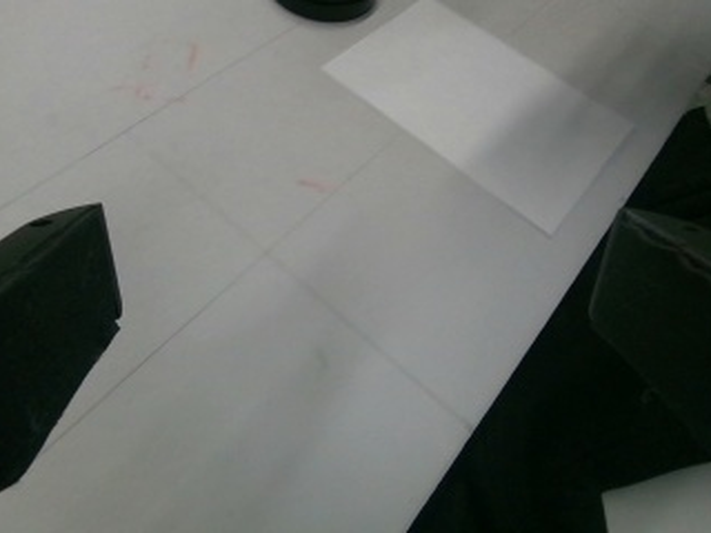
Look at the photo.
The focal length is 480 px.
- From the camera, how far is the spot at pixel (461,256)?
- 22.1 centimeters.
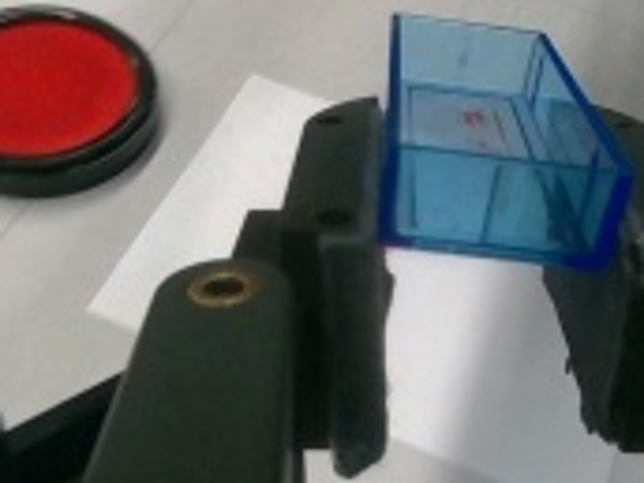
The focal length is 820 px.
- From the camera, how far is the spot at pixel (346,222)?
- 8.6 centimeters.
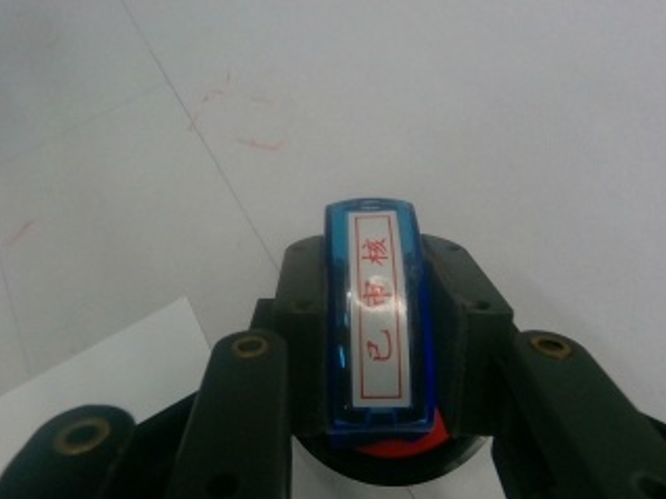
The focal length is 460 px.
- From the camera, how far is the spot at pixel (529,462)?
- 6.4 centimeters.
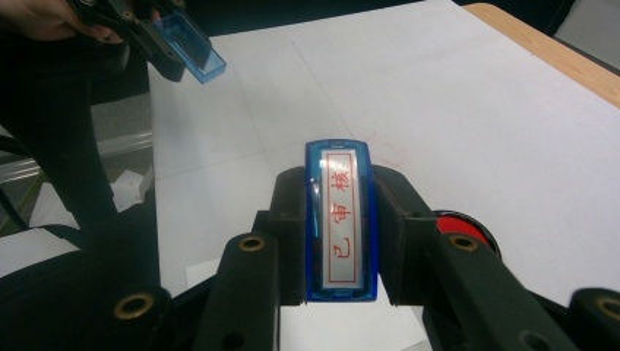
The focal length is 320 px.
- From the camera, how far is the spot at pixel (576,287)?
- 23.0 centimeters.
